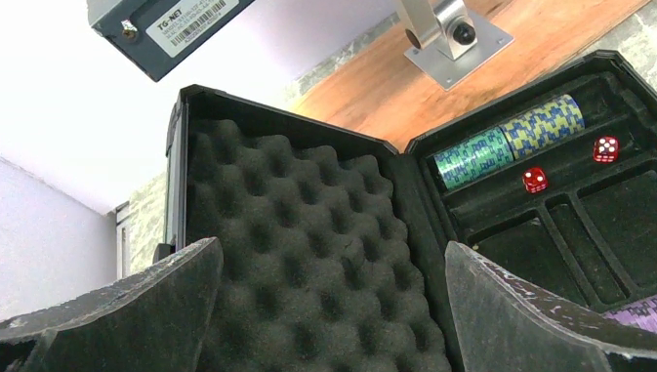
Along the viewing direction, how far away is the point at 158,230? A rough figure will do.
~64 centimetres.
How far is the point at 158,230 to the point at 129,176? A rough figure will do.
~13 centimetres.
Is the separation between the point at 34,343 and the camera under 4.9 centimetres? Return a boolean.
False
